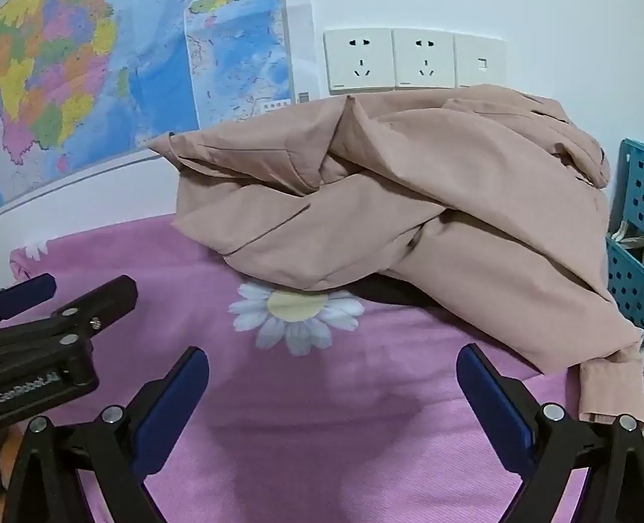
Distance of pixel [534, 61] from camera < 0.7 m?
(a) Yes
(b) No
a
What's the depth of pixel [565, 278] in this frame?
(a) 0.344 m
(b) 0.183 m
b
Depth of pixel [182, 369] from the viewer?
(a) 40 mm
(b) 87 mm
b
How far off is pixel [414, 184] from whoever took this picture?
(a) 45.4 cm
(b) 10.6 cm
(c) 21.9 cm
c
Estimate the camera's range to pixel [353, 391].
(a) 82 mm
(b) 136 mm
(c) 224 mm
c
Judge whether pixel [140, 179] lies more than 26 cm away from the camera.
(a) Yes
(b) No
a
